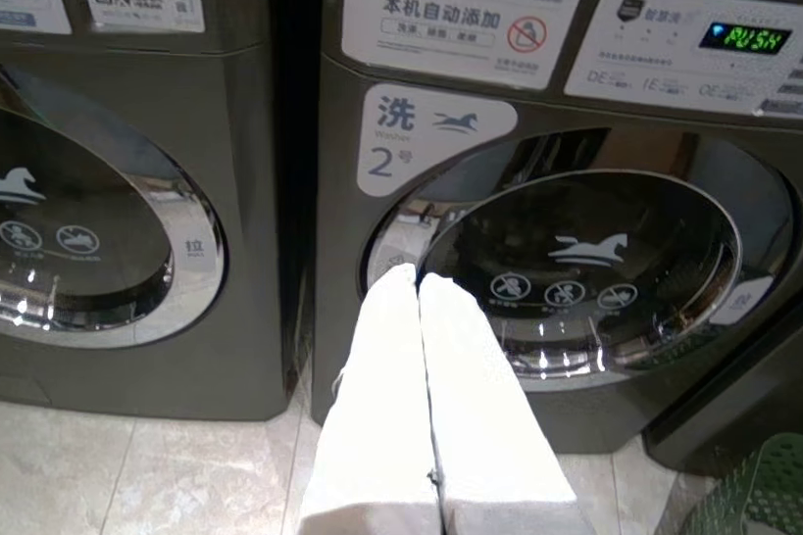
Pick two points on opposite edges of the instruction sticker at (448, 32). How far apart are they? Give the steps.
Actual span ≈ 19.3 cm
Opposite edges: (342, 32), (566, 32)
Span in pixels = 566 - 342 = 224 px
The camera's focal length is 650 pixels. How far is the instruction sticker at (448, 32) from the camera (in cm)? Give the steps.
Depth = focal length · actual span / span in pixels = 650 · 19.3 / 224 = 56.0 cm
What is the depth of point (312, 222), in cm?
91.3
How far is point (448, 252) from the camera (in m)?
0.82
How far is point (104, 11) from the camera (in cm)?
56.6
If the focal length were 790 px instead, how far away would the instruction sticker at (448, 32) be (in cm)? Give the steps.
Depth = focal length · actual span / span in pixels = 790 · 19.3 / 224 = 68.1 cm
